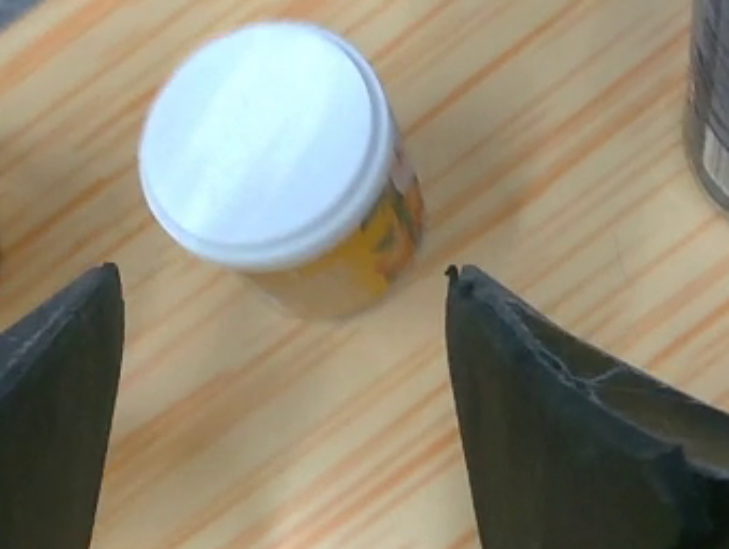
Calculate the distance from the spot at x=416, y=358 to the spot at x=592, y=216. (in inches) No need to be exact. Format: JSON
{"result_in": 3}
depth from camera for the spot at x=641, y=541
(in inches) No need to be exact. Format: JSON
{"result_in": 3}
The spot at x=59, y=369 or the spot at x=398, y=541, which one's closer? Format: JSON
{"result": "spot at x=59, y=369"}
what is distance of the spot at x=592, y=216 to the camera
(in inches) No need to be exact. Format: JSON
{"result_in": 10}
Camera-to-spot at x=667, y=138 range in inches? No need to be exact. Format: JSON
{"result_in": 10}
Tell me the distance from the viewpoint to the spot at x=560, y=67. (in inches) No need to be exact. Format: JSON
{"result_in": 11}
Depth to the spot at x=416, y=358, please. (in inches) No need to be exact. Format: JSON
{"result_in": 10}
